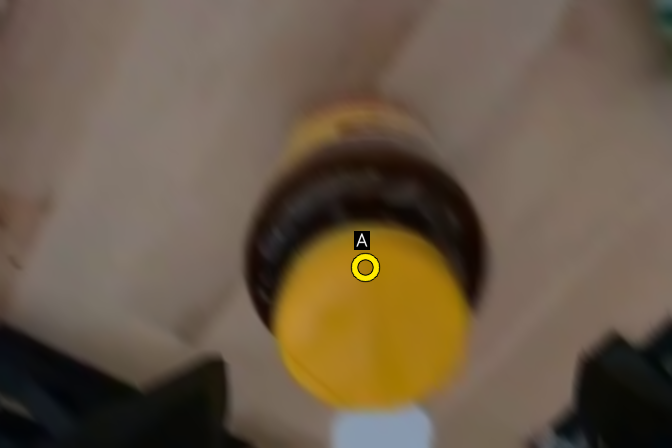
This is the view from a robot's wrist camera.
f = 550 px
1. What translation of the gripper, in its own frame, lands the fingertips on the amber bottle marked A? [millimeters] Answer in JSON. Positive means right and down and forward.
{"right_mm": -9, "down_mm": -17, "forward_mm": 22}
